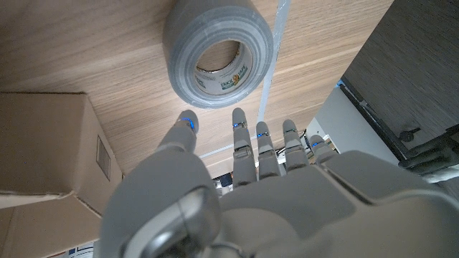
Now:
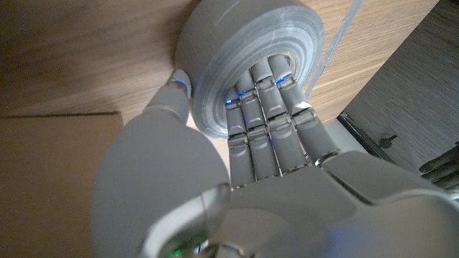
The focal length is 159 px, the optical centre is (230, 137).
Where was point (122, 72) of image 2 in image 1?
[68, 61]
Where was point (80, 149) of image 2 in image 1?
[39, 118]
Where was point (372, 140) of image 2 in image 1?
[392, 131]
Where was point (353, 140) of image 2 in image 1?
[370, 130]
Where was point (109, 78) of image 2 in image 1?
[58, 65]
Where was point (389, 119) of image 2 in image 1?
[414, 109]
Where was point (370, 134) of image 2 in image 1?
[390, 125]
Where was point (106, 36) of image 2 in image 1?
[44, 33]
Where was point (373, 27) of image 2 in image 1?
[323, 11]
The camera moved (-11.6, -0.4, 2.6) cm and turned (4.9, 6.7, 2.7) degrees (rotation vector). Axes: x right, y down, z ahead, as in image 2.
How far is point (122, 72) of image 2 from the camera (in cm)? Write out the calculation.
In image 1: (68, 61)
Lens distortion: small, but non-square pixels can throw off triangulation
Depth ≈ 14.1 cm
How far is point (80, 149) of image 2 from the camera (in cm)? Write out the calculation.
In image 1: (39, 118)
Lens distortion: small
Corrected for the turn = (39, 118) rotated by (-4.9, -6.7, -2.7) degrees = (-13, 141)
Disparity in x = -13 - 80 = -93 px
Pixels from centre = -13 - 230 = -243 px
Depth = (focal length × move right - pixels from centre × move ahead) / disparity = (159 × (-11.6) - (-243) × 2.6) / (-93) = (-1844.4 - (-631.8)) / (-93) = -1212.6 / (-93) = 13.0 cm
